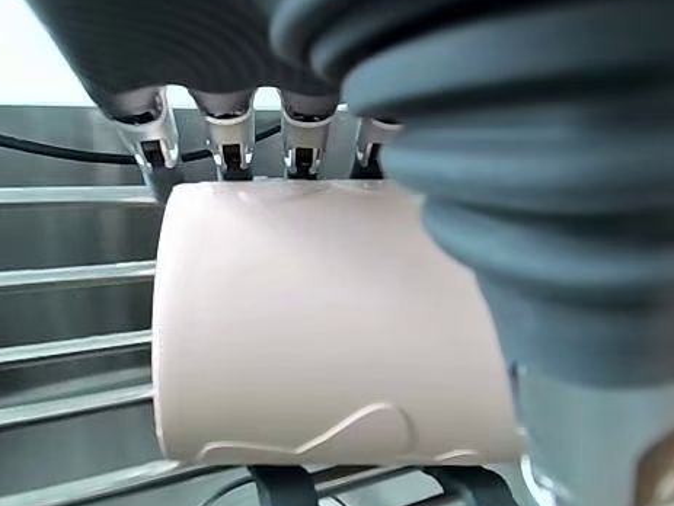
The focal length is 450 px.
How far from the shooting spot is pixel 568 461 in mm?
83

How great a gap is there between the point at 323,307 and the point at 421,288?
0.92 inches

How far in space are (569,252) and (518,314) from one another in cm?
1.5

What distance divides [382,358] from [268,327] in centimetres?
2.7

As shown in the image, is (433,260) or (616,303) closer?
(616,303)

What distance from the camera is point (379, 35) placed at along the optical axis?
0.208 feet

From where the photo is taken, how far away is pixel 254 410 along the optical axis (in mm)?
107

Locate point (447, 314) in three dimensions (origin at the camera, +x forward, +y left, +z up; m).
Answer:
(0.108, -0.026, -0.014)

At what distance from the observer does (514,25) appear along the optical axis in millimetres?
57

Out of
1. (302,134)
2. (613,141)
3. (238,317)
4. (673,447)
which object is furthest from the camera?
(302,134)

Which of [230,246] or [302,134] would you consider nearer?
[230,246]

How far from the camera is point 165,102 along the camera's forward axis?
4.88 inches

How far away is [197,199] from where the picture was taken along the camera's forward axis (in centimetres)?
11.7

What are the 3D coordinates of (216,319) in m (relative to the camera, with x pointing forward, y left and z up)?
(0.106, 0.028, -0.015)

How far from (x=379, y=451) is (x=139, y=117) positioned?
0.107 metres

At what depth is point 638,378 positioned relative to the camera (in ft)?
0.238

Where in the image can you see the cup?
(318, 319)

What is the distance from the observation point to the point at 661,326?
0.225ft
